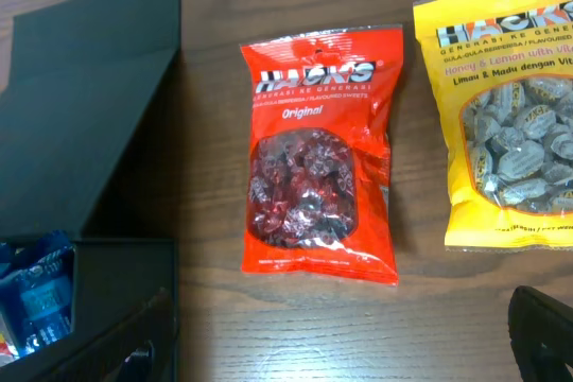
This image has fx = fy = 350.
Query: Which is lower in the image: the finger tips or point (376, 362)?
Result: Point (376, 362).
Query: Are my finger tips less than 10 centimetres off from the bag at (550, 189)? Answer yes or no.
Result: No.
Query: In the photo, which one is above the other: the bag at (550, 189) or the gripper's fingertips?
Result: The bag at (550, 189).
